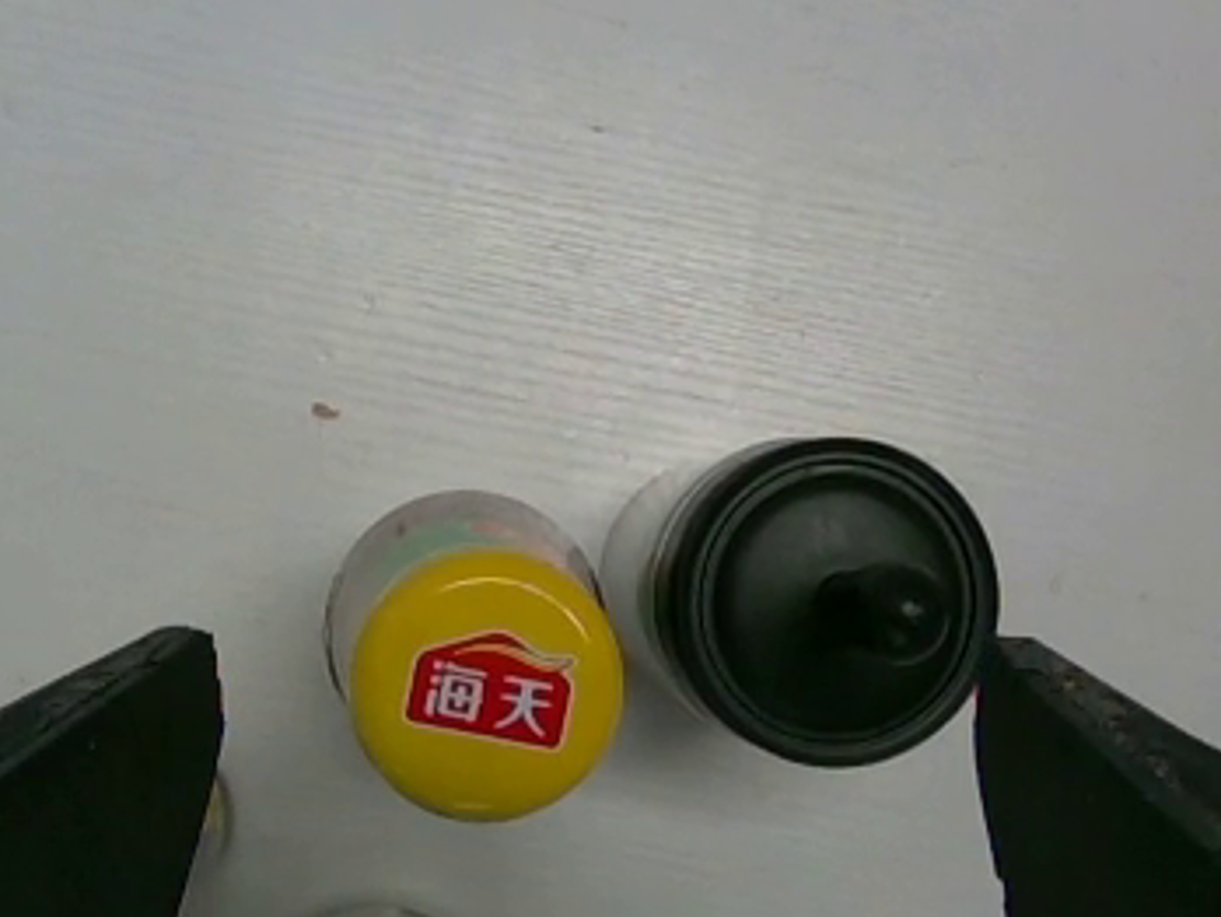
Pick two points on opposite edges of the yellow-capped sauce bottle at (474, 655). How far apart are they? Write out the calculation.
Real size ≈ 3.2 cm
Opposite edges: (344, 699), (602, 613)
Apparent size = √((602 − 344)² + (699 − 613)²) = 272 px
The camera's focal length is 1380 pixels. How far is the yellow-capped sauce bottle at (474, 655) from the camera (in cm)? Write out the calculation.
Depth = focal length × real size ÷ apparent size = 1380 × 3.2 ÷ 272 = 16.2 cm
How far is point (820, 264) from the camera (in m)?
0.363
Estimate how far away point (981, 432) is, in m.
0.369
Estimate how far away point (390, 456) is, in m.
0.345
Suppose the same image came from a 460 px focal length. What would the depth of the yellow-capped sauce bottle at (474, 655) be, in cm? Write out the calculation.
Depth = focal length × real size ÷ apparent size = 460 × 3.2 ÷ 272 = 5.4 cm
